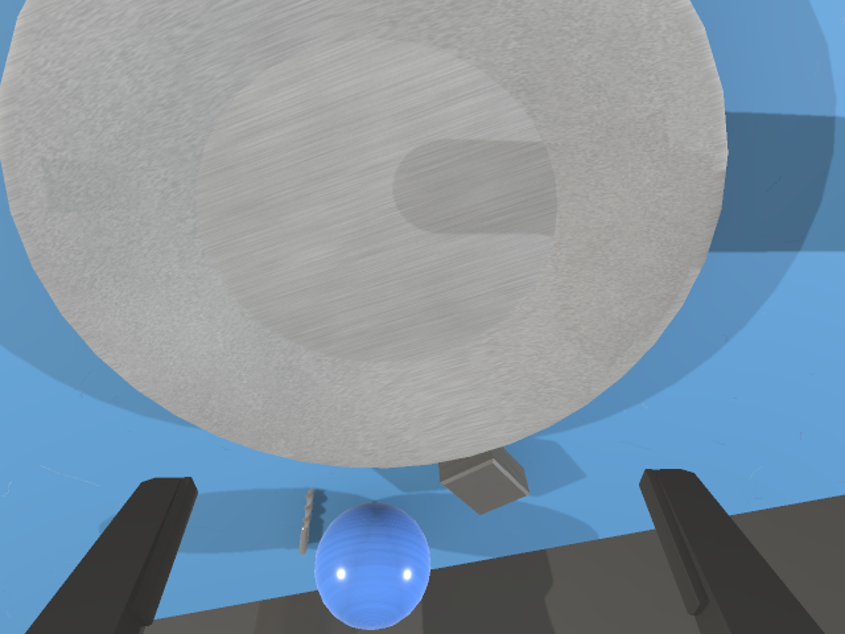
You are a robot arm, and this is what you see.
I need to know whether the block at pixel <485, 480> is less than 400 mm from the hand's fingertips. Yes.
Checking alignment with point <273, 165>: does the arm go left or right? Left.
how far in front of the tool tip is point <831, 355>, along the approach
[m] 0.119 m.
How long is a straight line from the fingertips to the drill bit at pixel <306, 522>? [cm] 23.0 cm.
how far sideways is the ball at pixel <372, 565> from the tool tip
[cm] Left 2.2 cm.
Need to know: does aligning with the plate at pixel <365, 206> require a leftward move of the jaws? Yes.
